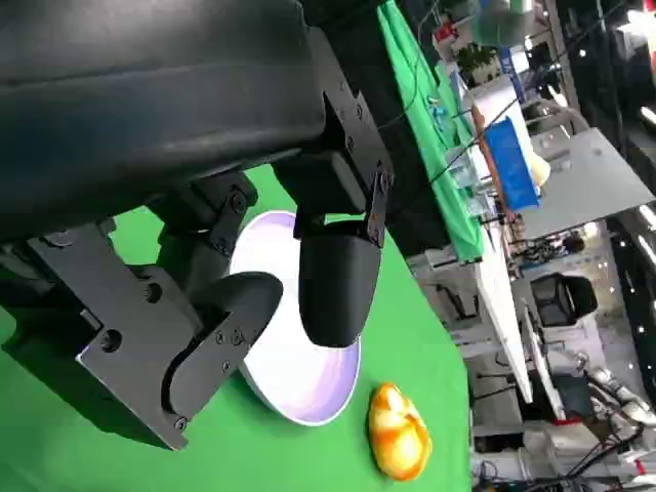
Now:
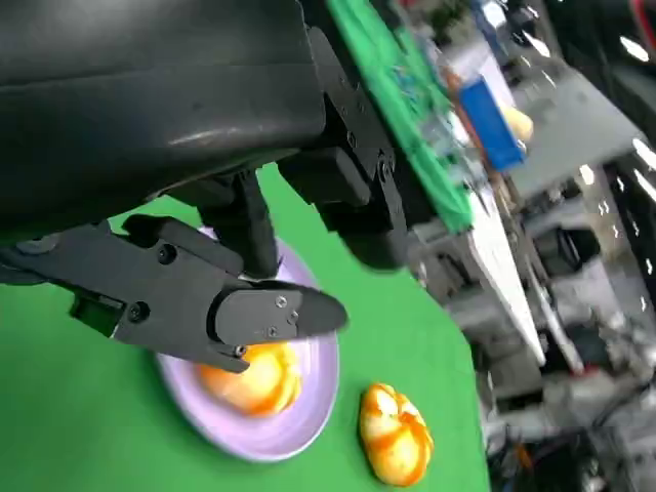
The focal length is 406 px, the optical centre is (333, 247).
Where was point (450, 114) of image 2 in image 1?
[474, 148]
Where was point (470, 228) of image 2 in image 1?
[479, 259]
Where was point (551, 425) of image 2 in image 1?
[526, 472]
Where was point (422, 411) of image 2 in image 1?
[423, 416]
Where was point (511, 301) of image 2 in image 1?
[508, 336]
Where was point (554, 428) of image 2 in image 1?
[528, 475]
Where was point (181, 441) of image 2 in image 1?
[229, 392]
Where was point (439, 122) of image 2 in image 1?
[463, 154]
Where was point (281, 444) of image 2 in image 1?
[308, 414]
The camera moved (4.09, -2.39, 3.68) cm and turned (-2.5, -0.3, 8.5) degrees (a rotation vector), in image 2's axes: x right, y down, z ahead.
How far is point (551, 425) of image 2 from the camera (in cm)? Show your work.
In image 1: (526, 472)
Lens distortion: small
With the camera's turn undone = (526, 472) rotated by (2.5, 0.3, -8.5) degrees = (554, 420)
Parallax in y = 420 - 425 = -5 px, too small to triangulate
Depth ≈ 208.4 cm
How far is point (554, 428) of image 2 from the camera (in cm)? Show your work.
In image 1: (528, 475)
Lens distortion: small
With the camera's turn undone = (528, 475) rotated by (2.5, 0.3, -8.5) degrees = (556, 422)
Parallax in y = 422 - 428 = -6 px, too small to triangulate
Depth ≈ 207.4 cm
